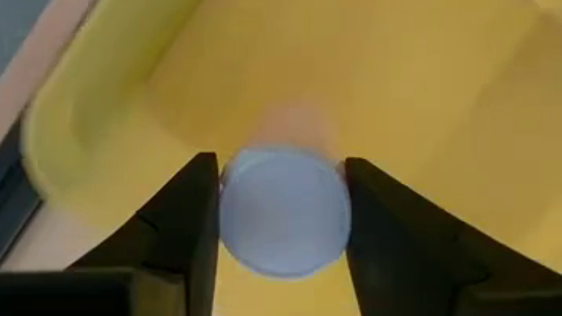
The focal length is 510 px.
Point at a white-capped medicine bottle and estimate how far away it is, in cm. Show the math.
Position in the image: (283, 213)
Opposite edges: (285, 146), (285, 279)
Apparent size = 279 - 146 = 133 px
True size ≈ 2.5 cm
Distance from the camera = focal length * true size / apparent size = 510 * 2.5 / 133 = 9.6 cm
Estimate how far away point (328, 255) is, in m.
0.09
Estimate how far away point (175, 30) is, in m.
0.17
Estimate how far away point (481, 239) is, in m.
0.07
